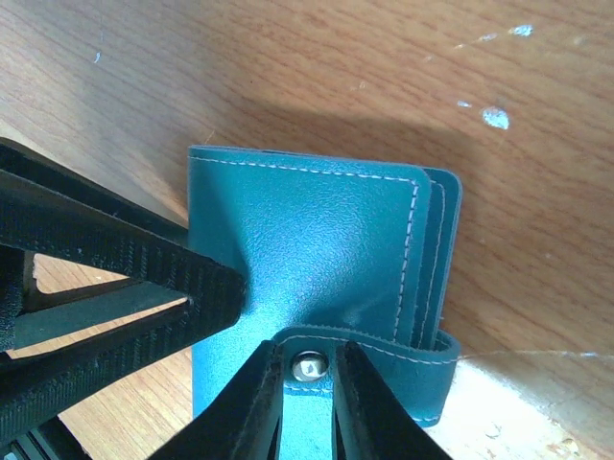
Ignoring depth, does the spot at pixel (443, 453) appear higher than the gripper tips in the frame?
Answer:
No.
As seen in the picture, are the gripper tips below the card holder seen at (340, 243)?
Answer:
Yes.
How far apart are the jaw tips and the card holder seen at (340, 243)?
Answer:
1.2 inches.
